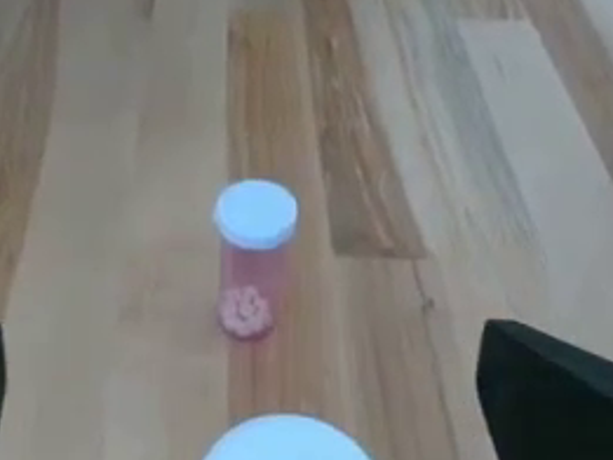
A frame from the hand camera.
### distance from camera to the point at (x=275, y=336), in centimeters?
That's 29 centimeters.

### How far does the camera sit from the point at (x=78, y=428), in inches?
That's 10 inches.

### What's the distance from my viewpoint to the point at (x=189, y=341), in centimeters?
Roughly 29 centimeters from the viewpoint.

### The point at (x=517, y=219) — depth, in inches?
The point at (x=517, y=219) sits about 14 inches away.

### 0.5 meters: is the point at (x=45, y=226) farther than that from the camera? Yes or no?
No.

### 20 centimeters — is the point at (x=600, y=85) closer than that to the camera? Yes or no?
No.

